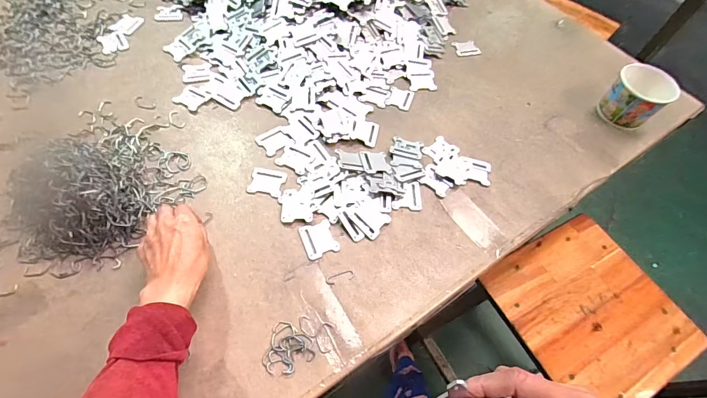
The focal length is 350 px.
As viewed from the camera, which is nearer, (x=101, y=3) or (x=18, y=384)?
(x=18, y=384)

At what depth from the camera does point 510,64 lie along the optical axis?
2.337 feet

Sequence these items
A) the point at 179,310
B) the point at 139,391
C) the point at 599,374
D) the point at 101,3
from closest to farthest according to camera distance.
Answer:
the point at 139,391 < the point at 179,310 < the point at 599,374 < the point at 101,3

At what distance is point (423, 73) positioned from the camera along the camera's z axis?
65.9cm

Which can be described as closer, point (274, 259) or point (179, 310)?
point (179, 310)

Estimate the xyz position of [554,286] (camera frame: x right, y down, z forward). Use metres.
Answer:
(0.363, 0.158, 0.639)

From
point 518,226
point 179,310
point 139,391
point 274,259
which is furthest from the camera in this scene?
point 518,226

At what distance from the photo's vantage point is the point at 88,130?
546 millimetres

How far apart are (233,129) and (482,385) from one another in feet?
1.626

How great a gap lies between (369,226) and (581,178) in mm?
354

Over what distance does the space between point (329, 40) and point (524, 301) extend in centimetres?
58.0

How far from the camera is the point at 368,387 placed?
1.019 metres

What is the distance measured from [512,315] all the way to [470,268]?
0.209 metres

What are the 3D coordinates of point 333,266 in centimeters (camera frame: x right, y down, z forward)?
(-2.6, 8.8, 46.6)

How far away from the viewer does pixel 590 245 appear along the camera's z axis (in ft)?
2.257

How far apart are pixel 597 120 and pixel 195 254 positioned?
0.689 metres

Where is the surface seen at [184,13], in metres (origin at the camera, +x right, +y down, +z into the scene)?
(-0.340, -0.373, 0.712)

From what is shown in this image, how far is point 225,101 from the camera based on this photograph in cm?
59.9

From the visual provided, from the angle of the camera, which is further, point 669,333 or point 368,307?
point 669,333

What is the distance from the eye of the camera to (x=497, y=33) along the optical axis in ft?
2.494

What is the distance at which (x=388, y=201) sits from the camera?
0.518 m

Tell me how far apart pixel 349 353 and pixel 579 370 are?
1.378 feet

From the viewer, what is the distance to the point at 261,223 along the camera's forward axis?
49.2 cm
